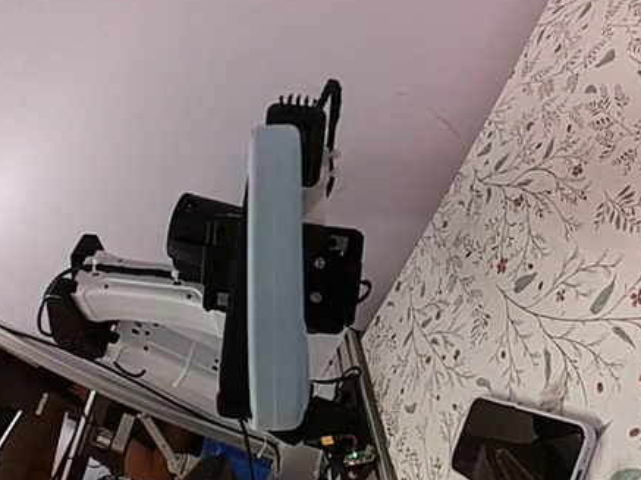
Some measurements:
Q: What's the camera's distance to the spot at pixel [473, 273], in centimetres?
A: 54.3 centimetres
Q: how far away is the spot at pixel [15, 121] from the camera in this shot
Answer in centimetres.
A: 68.7 centimetres
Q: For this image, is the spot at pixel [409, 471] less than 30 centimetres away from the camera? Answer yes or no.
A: no
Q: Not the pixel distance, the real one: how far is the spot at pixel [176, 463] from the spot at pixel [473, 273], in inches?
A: 48.4 inches
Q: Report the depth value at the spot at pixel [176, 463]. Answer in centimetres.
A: 139.1 centimetres
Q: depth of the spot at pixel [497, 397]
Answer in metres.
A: 0.411 metres
